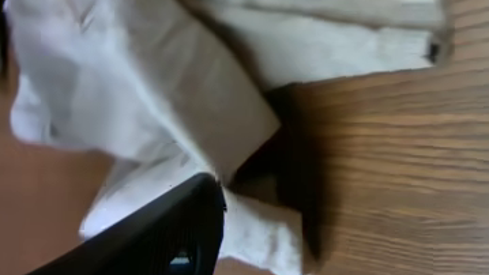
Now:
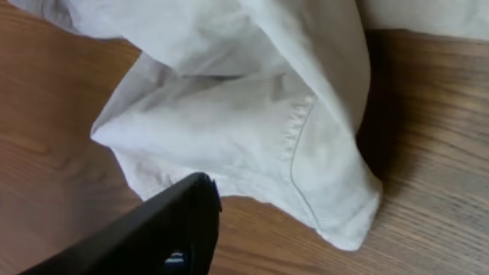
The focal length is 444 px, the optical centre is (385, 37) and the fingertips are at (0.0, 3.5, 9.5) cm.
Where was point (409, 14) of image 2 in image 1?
[290, 70]
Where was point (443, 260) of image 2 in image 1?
[383, 272]
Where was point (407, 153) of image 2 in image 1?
[332, 185]
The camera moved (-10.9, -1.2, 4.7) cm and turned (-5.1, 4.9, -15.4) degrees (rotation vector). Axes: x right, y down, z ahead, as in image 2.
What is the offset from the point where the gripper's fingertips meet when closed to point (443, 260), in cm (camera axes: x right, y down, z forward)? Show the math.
Same point in image 1: (383, 272)
Lens distortion: small
With the camera's turn undone = (383, 272) rotated by (5.1, -4.9, 15.4) degrees = (291, 212)
Disparity in x = 291 - 443 = -152 px
Pixels from centre = 291 - 385 = -94 px
Depth = (focal length * move right - pixels from centre * move ahead) / disparity = (444 * (-10.9) - (-94) * 4.7) / (-152) = (-4839.6 - (-441.8)) / (-152) = -4397.8 / (-152) = 28.9 cm
Right of the camera ~ 3.8 cm
Down from the camera ~ 14.7 cm
From the fingertips = (right, down, depth) - fingertips = (3.8, 14.7, 28.9) - (0.0, 3.5, 9.5) = (3.8, 11.2, 19.4) cm
If I closed now, would that point be between the fingertips? no
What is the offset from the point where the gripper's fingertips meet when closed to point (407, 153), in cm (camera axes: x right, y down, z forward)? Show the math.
Same point in image 1: (332, 185)
Lens distortion: small
With the camera's turn undone = (332, 185) rotated by (5.1, -4.9, 15.4) degrees = (263, 121)
Disparity in x = 263 - 407 = -144 px
Pixels from centre = 263 - 385 = -122 px
Depth = (focal length * move right - pixels from centre * move ahead) / disparity = (444 * (-10.9) - (-122) * 4.7) / (-144) = (-4839.6 - (-573.4)) / (-144) = -4266.2 / (-144) = 29.6 cm
Right of the camera = (x - centre x) * depth / focal length = (407 - 385) * 29.6 / 444 = 1.5 cm
Down from the camera = (y - centre y) * depth / focal length = (153 - 37) * 29.6 / 444 = 7.7 cm
From the fingertips = (right, down, depth) - fingertips = (1.5, 7.7, 29.6) - (0.0, 3.5, 9.5) = (1.5, 4.2, 20.1) cm
If I closed now, would that point be between the fingertips? no
